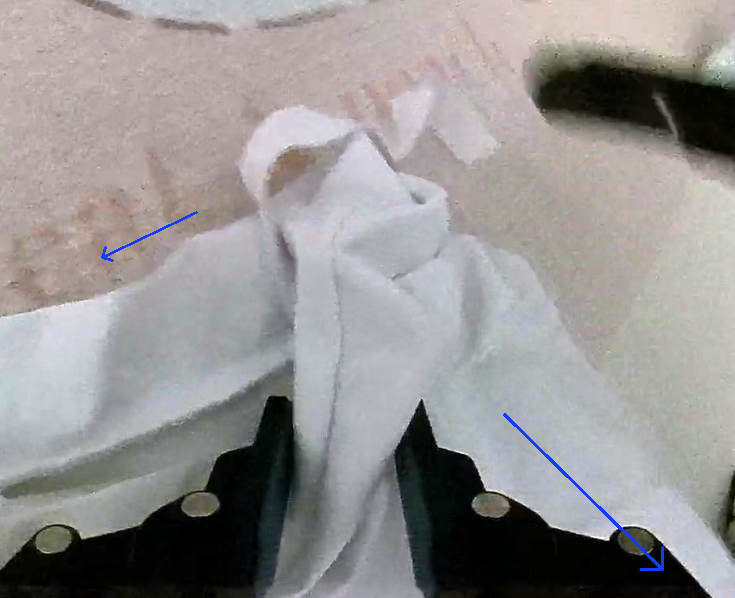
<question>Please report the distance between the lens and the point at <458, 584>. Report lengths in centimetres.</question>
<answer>5.6</answer>
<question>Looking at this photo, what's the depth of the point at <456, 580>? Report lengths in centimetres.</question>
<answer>5.6</answer>
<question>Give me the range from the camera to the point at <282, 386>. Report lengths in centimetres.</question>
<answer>9.8</answer>
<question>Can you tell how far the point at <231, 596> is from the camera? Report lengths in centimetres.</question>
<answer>5.4</answer>
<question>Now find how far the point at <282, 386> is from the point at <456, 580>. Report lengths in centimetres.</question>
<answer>5.4</answer>
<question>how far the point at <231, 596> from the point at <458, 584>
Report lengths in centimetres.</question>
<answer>3.0</answer>
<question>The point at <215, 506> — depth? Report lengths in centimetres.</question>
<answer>6.7</answer>
